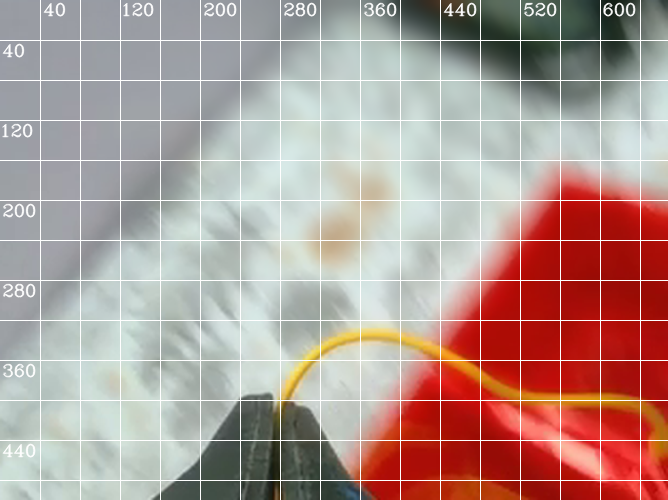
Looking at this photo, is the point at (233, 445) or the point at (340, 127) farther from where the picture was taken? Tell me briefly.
Probably the point at (340, 127).
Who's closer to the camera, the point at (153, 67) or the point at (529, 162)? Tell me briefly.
I'd say the point at (529, 162).
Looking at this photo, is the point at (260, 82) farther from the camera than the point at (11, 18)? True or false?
True
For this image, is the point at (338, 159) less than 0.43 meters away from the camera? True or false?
False
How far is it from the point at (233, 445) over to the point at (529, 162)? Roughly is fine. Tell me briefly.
0.46 meters or so.
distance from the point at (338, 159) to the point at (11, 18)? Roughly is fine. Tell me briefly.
Approximately 0.24 meters.
